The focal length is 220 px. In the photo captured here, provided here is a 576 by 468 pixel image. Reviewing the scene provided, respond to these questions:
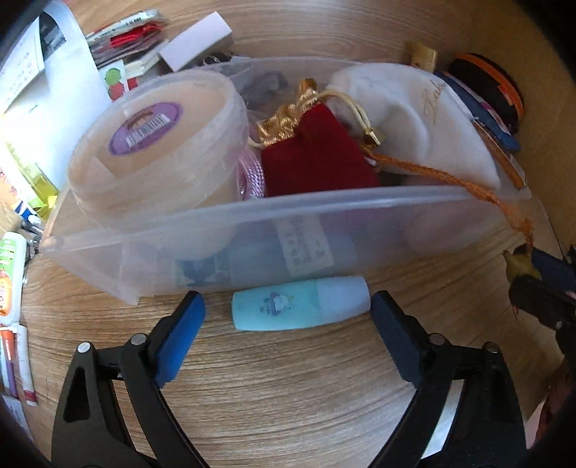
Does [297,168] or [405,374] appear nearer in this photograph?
[405,374]

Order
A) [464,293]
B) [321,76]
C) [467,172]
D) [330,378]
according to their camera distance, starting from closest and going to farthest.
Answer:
[467,172], [330,378], [464,293], [321,76]

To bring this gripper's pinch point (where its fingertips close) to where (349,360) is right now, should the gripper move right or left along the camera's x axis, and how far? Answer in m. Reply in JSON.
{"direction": "right", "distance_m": 0.033}

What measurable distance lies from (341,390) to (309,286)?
0.060 metres

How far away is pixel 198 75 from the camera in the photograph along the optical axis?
0.213 feet

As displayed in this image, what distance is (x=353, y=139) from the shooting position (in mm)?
98

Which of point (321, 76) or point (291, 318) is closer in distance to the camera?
point (291, 318)

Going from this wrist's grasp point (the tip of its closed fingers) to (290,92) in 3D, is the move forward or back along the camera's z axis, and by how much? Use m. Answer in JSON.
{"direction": "forward", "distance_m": 0.035}

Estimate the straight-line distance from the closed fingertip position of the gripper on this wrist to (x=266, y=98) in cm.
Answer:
15.8

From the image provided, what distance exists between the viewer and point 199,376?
9.2 centimetres

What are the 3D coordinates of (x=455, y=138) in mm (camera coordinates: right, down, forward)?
(72, -41, 68)

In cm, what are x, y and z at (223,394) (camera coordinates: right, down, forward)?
(-3.3, 8.3, 8.8)

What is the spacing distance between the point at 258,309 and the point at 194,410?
70 millimetres

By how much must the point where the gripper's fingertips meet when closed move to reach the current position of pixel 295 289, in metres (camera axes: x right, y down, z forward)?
(0.004, -0.006, -0.023)

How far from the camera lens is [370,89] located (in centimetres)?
8.8

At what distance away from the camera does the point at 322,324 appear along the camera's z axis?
0.335 ft

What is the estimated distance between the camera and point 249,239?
0.223ft

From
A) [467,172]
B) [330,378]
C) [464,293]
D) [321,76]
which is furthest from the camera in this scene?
[321,76]

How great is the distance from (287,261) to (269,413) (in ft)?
0.263

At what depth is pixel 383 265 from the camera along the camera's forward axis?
0.415 ft

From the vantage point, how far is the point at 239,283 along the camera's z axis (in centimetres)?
11.1

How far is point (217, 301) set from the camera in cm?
11.6

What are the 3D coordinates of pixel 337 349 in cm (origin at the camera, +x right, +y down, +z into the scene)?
(2.6, 6.1, 10.2)

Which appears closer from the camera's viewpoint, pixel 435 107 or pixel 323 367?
pixel 435 107

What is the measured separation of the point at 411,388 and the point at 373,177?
0.117 m

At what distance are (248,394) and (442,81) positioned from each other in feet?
0.653

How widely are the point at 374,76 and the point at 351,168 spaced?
5.6cm
